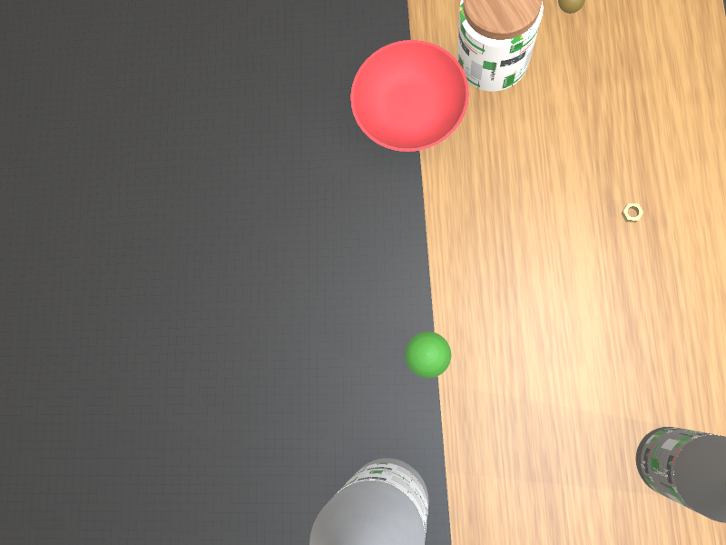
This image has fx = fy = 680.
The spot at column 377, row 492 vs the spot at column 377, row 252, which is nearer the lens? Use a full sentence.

Comparing how far the spot at column 377, row 492 and the spot at column 377, row 252 are from the camera, the nearer is the spot at column 377, row 492.

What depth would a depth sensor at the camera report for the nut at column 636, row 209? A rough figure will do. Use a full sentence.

The distance between the camera and the nut at column 636, row 209 comes out to 0.64 m.

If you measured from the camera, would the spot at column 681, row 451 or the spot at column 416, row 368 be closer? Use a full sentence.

In this photo, of the spot at column 681, row 451 and the spot at column 416, row 368, the one closer to the camera is the spot at column 681, row 451.

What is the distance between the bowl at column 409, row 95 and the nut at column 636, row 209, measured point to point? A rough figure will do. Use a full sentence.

The 3D distance between the bowl at column 409, row 95 and the nut at column 636, row 209 comes to 0.25 m.

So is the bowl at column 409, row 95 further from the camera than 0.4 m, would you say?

yes

